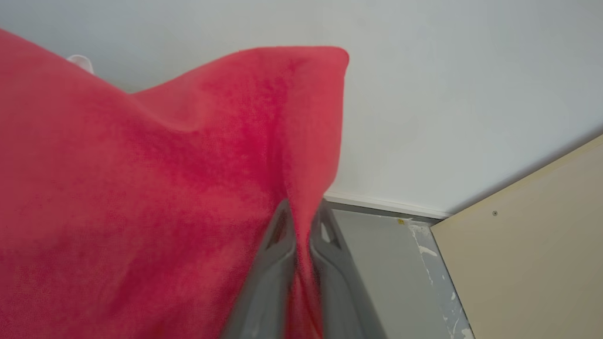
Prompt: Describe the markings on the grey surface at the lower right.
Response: It has pale, whitish scuffs or chipped patches along its right side.

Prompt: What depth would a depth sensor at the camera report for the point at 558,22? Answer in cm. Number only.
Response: 37.6

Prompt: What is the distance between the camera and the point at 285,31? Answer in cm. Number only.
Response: 37.1

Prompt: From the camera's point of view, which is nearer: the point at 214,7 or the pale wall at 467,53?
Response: point at 214,7

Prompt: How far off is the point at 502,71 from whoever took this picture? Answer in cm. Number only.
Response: 43.4

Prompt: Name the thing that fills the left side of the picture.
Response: A piece of red cloth

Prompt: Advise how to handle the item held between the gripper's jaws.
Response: Keep it pinched and lift gently, letting it drape.

